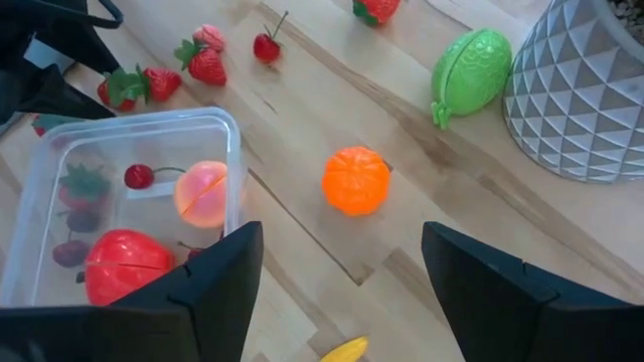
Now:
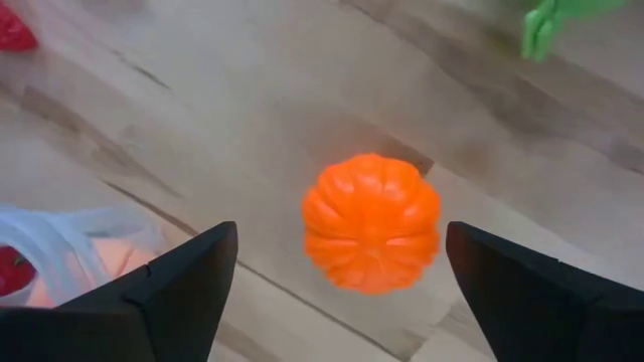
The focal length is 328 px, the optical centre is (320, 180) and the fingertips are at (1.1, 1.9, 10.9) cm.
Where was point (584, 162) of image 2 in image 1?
[467, 182]
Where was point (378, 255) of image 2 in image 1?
[355, 179]
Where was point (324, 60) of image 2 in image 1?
[350, 114]
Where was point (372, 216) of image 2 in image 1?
[356, 163]
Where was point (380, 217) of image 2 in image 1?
[359, 164]
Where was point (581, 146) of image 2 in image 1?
[465, 174]
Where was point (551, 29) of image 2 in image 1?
[443, 113]
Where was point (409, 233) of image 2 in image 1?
[371, 174]
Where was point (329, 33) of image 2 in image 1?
[355, 104]
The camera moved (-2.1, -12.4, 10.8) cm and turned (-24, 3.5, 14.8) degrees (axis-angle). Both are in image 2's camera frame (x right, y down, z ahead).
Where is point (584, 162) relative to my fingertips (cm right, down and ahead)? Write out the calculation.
In image 1: (467, 182)
Lens distortion: small
Corrected for the turn = (467, 182) rotated by (24, -3.5, -14.8) degrees = (435, -1)
Disparity in y = -1 - 162 = -163 px
Pixels from centre = -1 - 180 = -181 px
Depth = (focal length * move down - pixels from centre * move ahead) / disparity = (328 * (-12.4) - (-181) * 10.8) / (-163) = (-4067.2 - (-1954.8)) / (-163) = -2112.4 / (-163) = 13.0 cm
Right of the camera = (x - centre x) * depth / focal length = (584 - 320) * 13.0 / 328 = 10.5 cm
Down from the camera = (y - centre y) * depth / focal length = (162 - 180) * 13.0 / 328 = -0.7 cm
Offset = (right, down, depth) - fingertips = (10.5, -0.7, 13.0) - (1.1, 1.9, 10.9) = (9.4, -2.6, 2.1) cm
Is that point where the fingertips would close? no
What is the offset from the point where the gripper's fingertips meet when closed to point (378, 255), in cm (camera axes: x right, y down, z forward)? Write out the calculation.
In image 1: (355, 179)
Lens distortion: small
Corrected for the turn = (355, 179) rotated by (24, -3.5, -14.8) degrees = (317, 27)
Disparity in y = 27 - 255 = -228 px
Pixels from centre = 27 - 180 = -153 px
Depth = (focal length * move down - pixels from centre * move ahead) / disparity = (328 * (-12.4) - (-153) * 10.8) / (-228) = (-4067.2 - (-1652.4)) / (-228) = -2414.8 / (-228) = 10.6 cm
Right of the camera = (x - centre x) * depth / focal length = (378 - 320) * 10.6 / 328 = 1.9 cm
Down from the camera = (y - centre y) * depth / focal length = (255 - 180) * 10.6 / 328 = 2.4 cm
Offset = (right, down, depth) - fingertips = (1.9, 2.4, 10.6) - (1.1, 1.9, 10.9) = (0.8, 0.5, -0.3) cm
Is that point where the fingertips would close? yes
